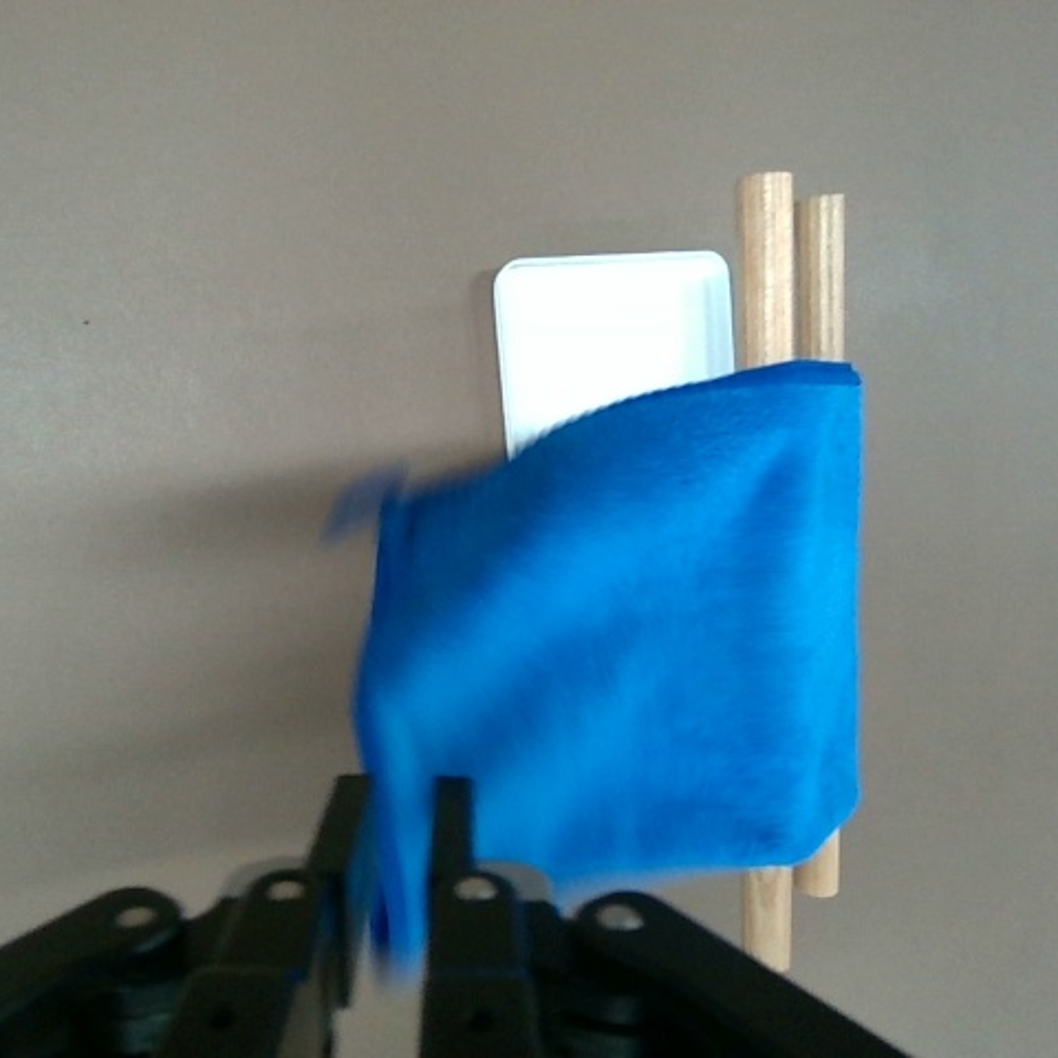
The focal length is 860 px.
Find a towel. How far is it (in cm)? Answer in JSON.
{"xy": [613, 622], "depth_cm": 17.2}
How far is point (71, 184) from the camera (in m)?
0.308
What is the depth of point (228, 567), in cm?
33.7
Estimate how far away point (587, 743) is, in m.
0.170
